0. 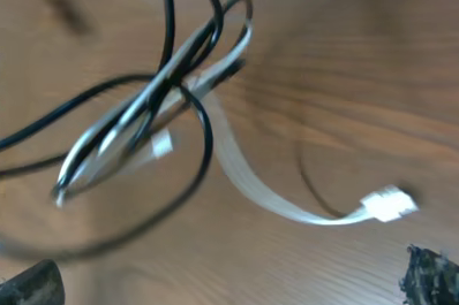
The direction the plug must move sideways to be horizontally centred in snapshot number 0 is left.
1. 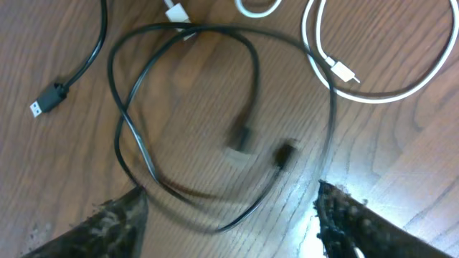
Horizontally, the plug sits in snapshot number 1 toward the left.
